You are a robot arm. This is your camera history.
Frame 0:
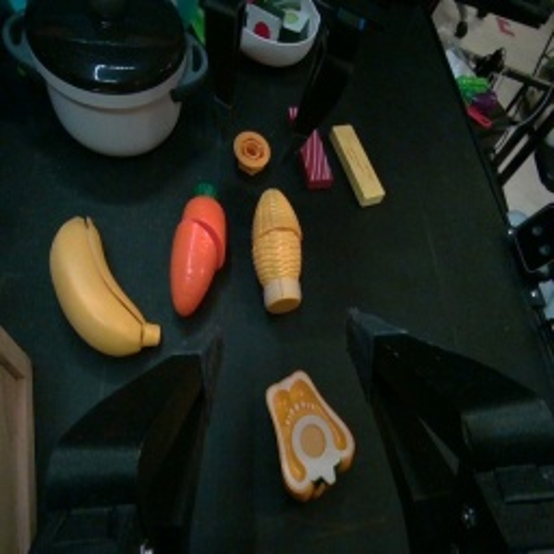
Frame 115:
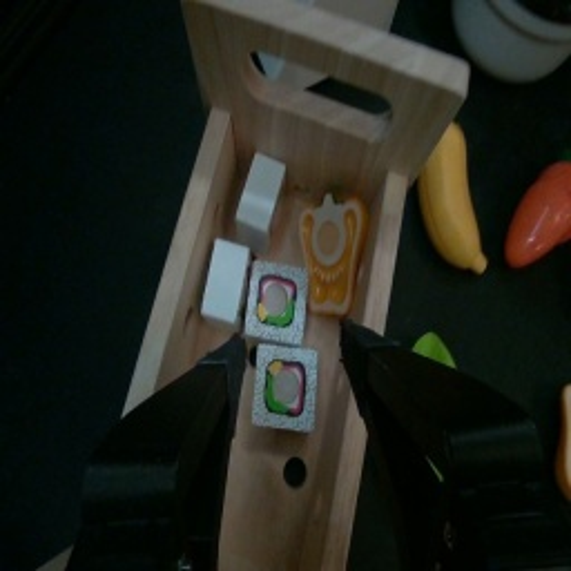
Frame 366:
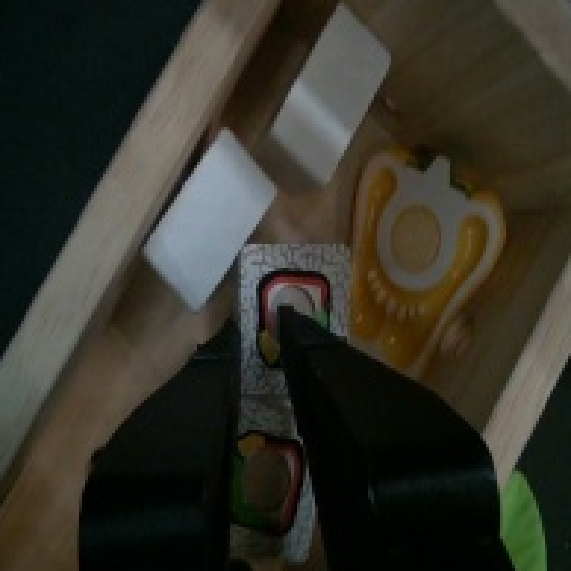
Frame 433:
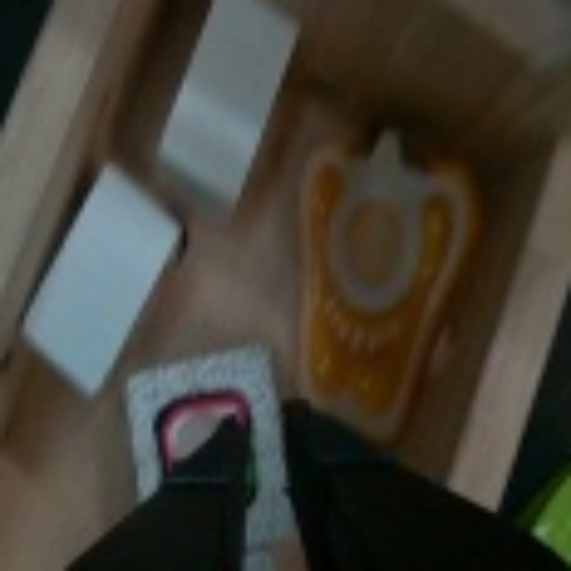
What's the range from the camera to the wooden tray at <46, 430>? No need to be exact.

0.21 meters

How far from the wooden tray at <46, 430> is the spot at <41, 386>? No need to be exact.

0.01 meters

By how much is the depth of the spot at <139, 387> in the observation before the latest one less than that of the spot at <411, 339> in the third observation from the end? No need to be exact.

0.07 meters

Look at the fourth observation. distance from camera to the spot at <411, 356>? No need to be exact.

0.20 meters

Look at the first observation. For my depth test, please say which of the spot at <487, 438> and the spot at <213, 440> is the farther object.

the spot at <213, 440>

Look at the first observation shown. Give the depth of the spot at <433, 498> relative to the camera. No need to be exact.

0.10 meters

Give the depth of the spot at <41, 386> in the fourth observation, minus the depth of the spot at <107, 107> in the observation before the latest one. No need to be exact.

0.06 meters

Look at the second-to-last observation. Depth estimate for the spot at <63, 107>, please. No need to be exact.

0.15 meters

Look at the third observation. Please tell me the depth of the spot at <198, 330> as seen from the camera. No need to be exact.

0.16 meters

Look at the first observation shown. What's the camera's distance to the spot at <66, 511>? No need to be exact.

0.07 meters

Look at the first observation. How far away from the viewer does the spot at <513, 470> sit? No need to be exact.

0.07 meters

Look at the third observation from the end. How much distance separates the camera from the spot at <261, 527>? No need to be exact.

0.21 meters

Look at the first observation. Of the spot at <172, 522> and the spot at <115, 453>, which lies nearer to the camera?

the spot at <115, 453>

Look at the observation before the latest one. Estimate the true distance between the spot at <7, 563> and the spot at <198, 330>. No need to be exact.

0.09 meters

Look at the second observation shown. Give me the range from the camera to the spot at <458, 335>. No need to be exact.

0.24 meters

